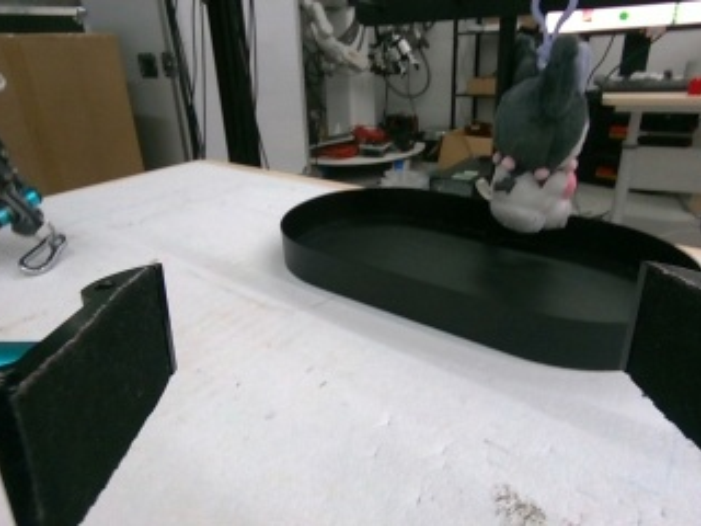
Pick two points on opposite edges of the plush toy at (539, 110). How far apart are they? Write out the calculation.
True size ≈ 12.2 cm
Opposite edges: (517, 231), (552, 43)
Size in the image = sqrt((552 - 517)^2 + (231 - 43)^2) = 191 px
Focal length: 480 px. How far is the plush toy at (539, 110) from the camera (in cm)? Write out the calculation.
Depth = focal length * true size / size in the image = 480 * 12.2 / 191 = 30.7 cm
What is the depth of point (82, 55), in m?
1.849
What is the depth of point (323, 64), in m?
3.083
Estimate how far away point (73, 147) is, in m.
1.910
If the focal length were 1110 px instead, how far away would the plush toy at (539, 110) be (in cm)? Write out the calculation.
Depth = focal length * true size / size in the image = 1110 * 12.2 / 191 = 70.9 cm
